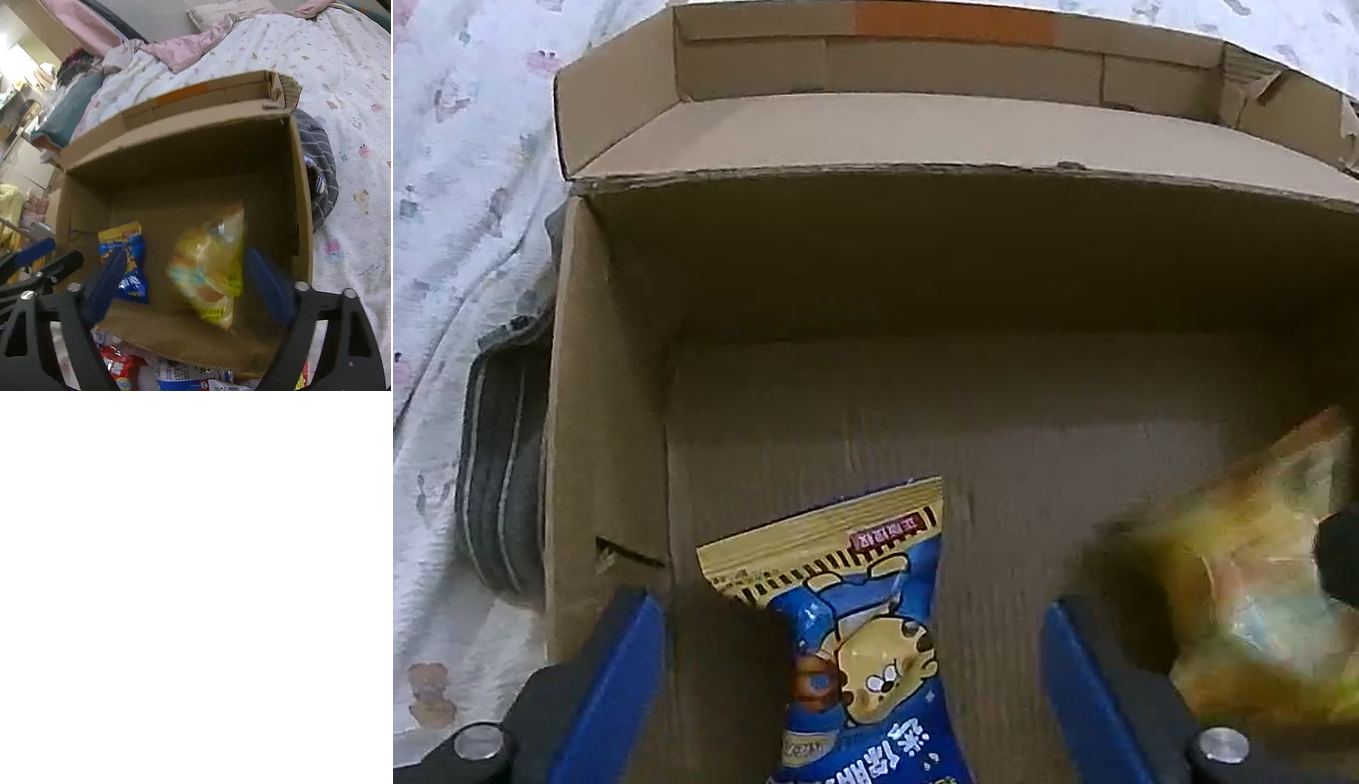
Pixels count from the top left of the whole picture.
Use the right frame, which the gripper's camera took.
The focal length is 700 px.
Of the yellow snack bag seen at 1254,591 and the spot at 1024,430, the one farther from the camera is the spot at 1024,430.
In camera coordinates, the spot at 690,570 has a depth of 22.6 centimetres.
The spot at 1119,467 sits 25.0 centimetres from the camera.
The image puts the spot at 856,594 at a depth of 18.9 centimetres.
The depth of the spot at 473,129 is 31.4 centimetres.
